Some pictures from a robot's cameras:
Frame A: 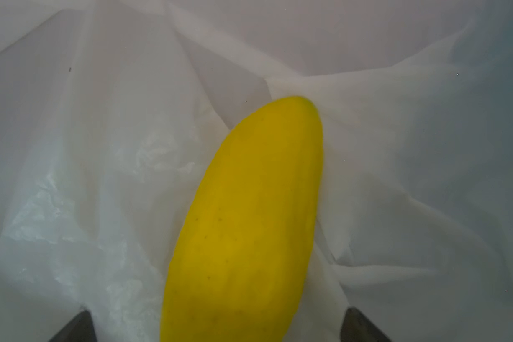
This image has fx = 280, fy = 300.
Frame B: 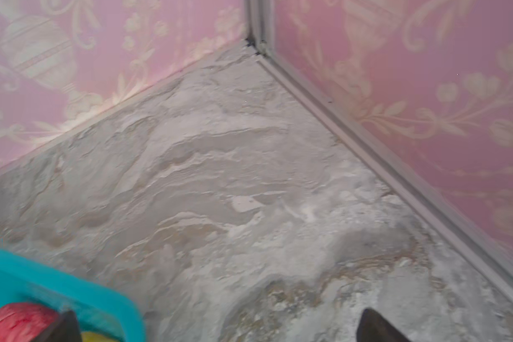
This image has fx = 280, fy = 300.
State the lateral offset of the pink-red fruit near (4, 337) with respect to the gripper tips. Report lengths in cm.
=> Just about 17.8 cm left.
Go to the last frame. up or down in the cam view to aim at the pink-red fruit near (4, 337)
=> Nudge it down.
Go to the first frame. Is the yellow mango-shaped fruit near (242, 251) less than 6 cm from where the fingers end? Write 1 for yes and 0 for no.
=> 1
